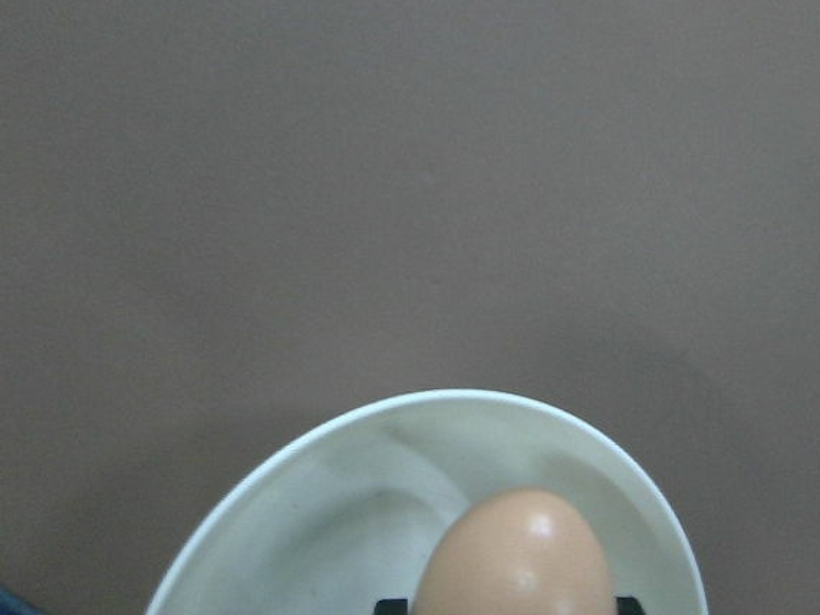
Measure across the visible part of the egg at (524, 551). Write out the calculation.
Real span ≈ 3.8 cm
Endpoints: (434, 551), (602, 551)
Apparent span = 602 - 434 = 168 px
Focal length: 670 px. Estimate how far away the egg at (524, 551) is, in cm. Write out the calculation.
Distance = focal length * real span / apparent span = 670 * 3.8 / 168 = 15.2 cm
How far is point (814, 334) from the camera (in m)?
0.23
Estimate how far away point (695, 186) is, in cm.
22.2
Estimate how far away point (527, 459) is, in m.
0.18
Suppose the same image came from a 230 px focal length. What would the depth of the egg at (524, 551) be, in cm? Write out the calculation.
Distance = focal length * real span / apparent span = 230 * 3.8 / 168 = 5.2 cm
